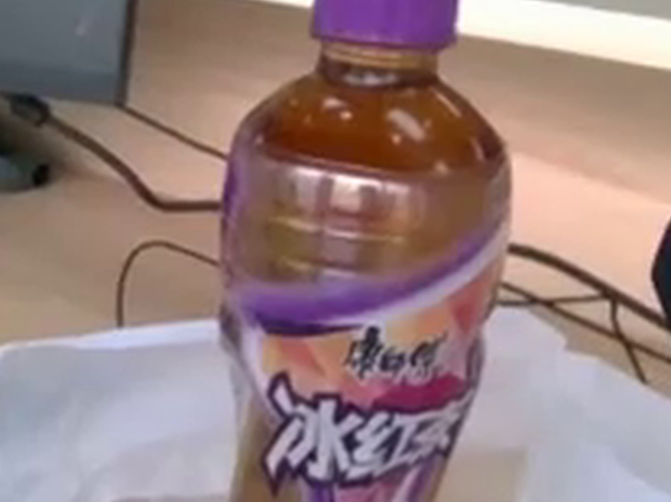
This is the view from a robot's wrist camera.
Next: the surface at <34, 186> or the bottle at pixel <364, 390>, which is closer to the camera? Format: JSON -> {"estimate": "bottle at pixel <364, 390>"}
Let me know the depth of the surface at <442, 118>. [cm] Format: JSON -> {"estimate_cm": 22.1}
I'd like to know which is nearer the camera: the surface at <251, 370> or the surface at <183, 403>. Format: JSON -> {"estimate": "surface at <251, 370>"}
Estimate how far from the lens the surface at <92, 131> is. [cm] Format: JSON -> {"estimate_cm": 67.5}
Estimate the camera's range to the surface at <517, 244>. [cm] Format: JSON -> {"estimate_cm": 55.0}
Measure the straight-line distance from the surface at <517, 244> to the bottle at pixel <364, 390>. [cm] Format: JSON -> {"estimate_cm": 33.7}
camera to the surface at <669, 118> distance pls
[cm] Format: JSON -> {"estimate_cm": 52.9}
In the actual world, the surface at <442, 118> is how far from the surface at <34, 186>, in cm? Format: JSON -> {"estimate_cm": 50.4}
